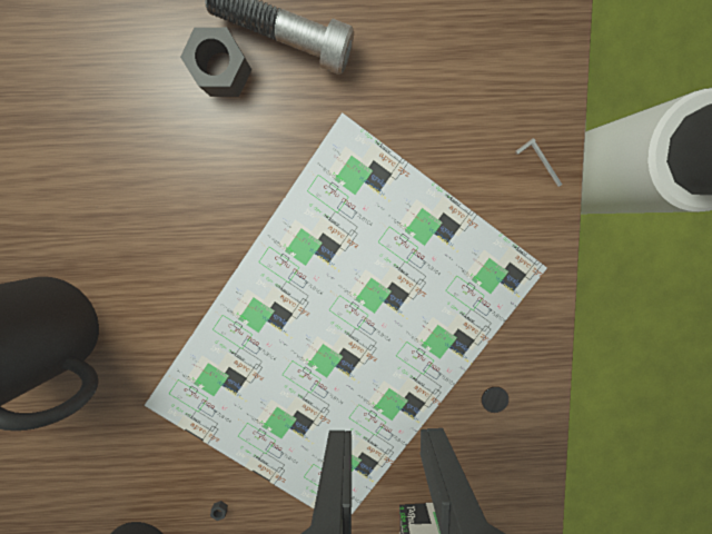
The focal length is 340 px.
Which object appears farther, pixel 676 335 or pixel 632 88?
pixel 676 335

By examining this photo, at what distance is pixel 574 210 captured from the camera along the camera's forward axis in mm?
277

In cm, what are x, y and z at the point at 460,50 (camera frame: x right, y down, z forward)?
(7.9, -16.5, 25.8)

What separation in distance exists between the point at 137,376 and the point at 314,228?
198 millimetres

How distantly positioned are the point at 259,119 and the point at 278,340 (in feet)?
0.588

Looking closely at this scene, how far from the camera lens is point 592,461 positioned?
98.8 cm

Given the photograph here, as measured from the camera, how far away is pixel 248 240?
27.5cm

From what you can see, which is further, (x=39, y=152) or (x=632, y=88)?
(x=632, y=88)

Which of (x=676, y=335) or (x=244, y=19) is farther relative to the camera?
(x=676, y=335)

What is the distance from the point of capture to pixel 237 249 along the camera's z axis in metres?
0.276

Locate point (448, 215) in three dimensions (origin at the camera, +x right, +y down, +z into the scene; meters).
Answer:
(0.076, -0.042, 0.275)

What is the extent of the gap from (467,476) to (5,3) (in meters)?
0.530

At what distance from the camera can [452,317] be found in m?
0.288

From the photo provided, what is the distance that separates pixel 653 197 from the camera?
268 millimetres

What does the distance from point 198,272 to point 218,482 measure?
7.57 inches

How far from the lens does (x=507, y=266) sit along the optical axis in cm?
28.3

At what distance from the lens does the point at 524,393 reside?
299 millimetres

